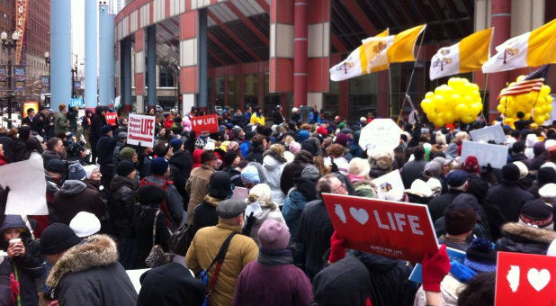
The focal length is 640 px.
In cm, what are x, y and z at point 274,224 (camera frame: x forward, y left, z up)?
(486, 2, -54)

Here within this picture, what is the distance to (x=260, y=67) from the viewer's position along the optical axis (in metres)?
49.2

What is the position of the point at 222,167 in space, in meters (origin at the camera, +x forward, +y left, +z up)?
(10.66, 0.92, -0.25)

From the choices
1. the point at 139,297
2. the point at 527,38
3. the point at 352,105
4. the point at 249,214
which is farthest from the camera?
the point at 352,105

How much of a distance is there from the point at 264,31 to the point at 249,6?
3714 millimetres

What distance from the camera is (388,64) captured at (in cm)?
1942

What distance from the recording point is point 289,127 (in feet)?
60.8

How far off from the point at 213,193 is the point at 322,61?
26.4 meters

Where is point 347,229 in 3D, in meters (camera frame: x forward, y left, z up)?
(4.20, -0.46, -0.50)

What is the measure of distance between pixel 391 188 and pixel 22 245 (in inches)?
171

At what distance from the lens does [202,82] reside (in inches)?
1614

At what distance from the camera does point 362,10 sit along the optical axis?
1326 inches

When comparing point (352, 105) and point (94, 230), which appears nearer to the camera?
point (94, 230)

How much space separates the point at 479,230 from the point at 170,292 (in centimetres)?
302

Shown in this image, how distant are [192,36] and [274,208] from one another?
35.7 m

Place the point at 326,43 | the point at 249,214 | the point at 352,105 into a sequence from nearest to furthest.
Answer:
the point at 249,214
the point at 326,43
the point at 352,105

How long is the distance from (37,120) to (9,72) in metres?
13.9

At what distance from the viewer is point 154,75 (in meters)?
51.7

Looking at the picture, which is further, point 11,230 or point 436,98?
point 436,98

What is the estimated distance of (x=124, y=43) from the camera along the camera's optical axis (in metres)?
64.9

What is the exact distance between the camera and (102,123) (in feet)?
58.7

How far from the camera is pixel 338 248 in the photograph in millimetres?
4277

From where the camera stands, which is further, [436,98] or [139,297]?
[436,98]
